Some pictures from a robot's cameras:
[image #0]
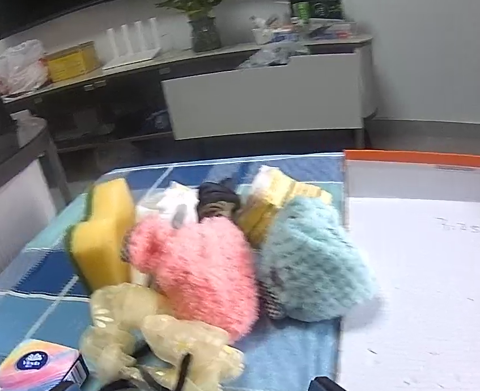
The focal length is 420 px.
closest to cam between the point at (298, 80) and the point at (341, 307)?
The point at (341, 307).
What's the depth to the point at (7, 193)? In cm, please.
About 67.8cm.
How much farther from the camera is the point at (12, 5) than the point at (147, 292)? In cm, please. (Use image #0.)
About 140.5cm.
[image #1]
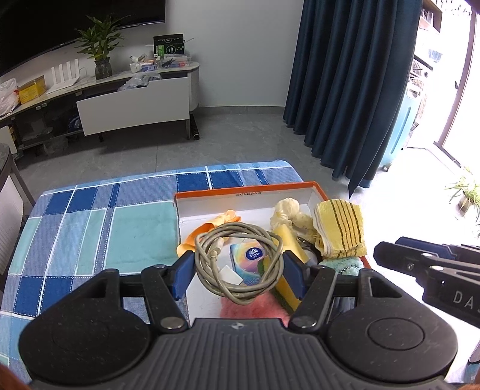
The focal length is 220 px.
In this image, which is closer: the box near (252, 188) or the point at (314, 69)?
The box near (252, 188).
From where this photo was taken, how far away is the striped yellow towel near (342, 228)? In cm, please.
About 25.0cm.
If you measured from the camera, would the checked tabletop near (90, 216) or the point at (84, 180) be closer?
The checked tabletop near (90, 216).
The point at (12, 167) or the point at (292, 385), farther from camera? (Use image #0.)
The point at (12, 167).
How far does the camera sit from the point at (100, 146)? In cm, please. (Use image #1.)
About 122.2cm.
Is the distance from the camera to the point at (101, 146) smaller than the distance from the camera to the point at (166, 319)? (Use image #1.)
No.
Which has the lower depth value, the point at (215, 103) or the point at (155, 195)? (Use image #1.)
The point at (155, 195).
